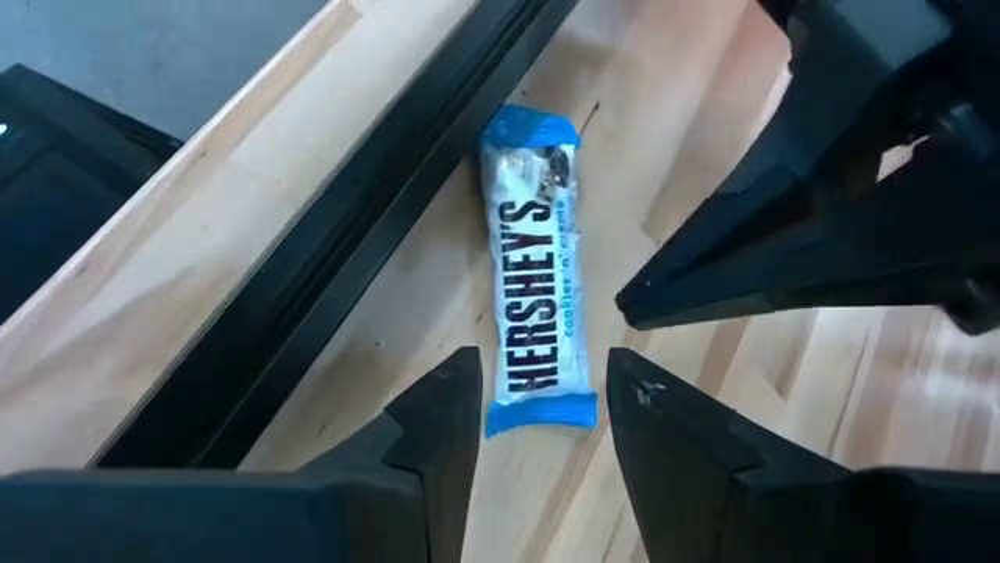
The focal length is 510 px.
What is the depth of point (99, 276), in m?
0.10
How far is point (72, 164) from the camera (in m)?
0.37
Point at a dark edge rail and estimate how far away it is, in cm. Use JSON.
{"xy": [199, 421], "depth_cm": 9.1}
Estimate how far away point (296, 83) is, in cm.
11.6
